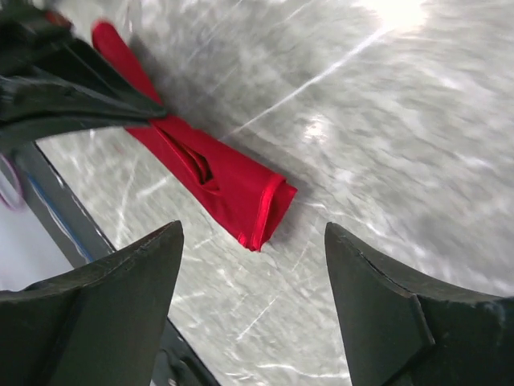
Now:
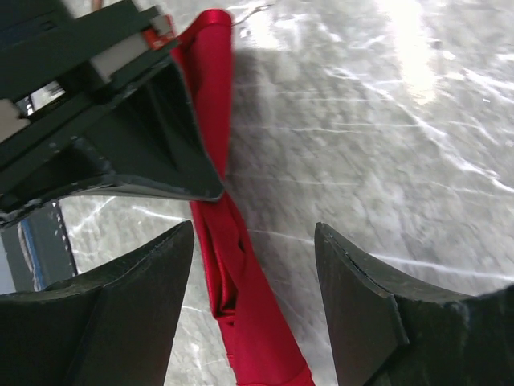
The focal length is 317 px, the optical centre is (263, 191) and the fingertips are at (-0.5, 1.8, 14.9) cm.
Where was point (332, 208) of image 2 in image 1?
[234, 94]
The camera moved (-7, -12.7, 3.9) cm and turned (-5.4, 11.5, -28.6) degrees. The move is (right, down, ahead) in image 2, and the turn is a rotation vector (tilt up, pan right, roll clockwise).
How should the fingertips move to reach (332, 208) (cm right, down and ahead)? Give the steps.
Match in image 1: (234, 94)
Lens distortion: small
Corrected for the turn = (234, 94) rotated by (5.4, -11.5, 28.6) degrees = (230, 40)
Disparity in y = 40 − 208 = -168 px
Pixels from centre = 40 − 191 = -151 px
Depth = (focal length × move down − pixels from centre × move ahead) / disparity = (317 × (-12.7) − (-151) × 3.9) / (-168) = (-4025.9 − (-588.9)) / (-168) = -3437 / (-168) = 20.5 cm
Right of the camera = (x − centre x) × depth / focal length = (332 − 263) × 20.5 / 317 = 4.5 cm
Down from the camera = (y − centre y) × depth / focal length = (208 − 191) × 20.5 / 317 = 1.1 cm
From the fingertips = (right, down, depth) − fingertips = (4.5, 1.1, 20.5) − (-0.5, 1.8, 14.9) = (5.0, -0.7, 5.6) cm
Between the fingers? no
